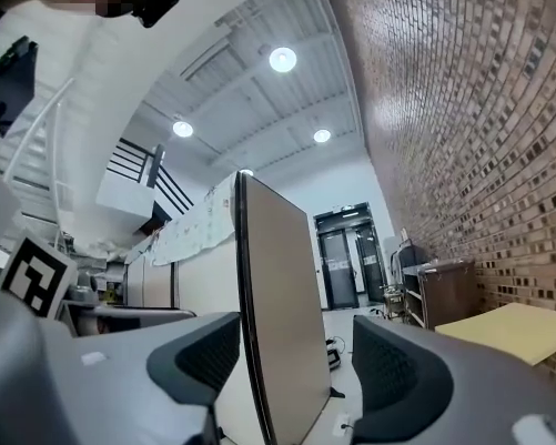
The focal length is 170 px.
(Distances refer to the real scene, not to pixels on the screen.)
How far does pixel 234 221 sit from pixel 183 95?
5013mm

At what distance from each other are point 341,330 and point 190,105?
6818 millimetres

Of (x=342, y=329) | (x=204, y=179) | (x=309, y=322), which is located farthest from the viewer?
(x=204, y=179)

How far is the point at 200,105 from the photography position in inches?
164.14

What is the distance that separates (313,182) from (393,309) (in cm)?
496.9

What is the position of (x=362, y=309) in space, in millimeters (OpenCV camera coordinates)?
(2447, 2536, 4179)

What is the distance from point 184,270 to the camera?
1.261 meters

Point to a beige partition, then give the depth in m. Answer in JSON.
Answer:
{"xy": [279, 330], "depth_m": 0.869}

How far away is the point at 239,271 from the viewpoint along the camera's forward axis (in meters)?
0.816

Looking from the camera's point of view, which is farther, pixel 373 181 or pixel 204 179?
pixel 204 179

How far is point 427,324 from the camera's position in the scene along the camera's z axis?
0.958 m

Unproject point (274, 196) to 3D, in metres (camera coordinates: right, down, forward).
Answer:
(-0.026, -0.191, 1.254)

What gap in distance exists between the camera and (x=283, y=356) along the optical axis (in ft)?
2.670

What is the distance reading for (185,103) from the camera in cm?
397.5

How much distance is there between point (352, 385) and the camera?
122.8 cm

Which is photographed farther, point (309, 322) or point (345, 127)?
point (345, 127)

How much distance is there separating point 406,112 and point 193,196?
5.810m

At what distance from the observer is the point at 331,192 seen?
5725 millimetres
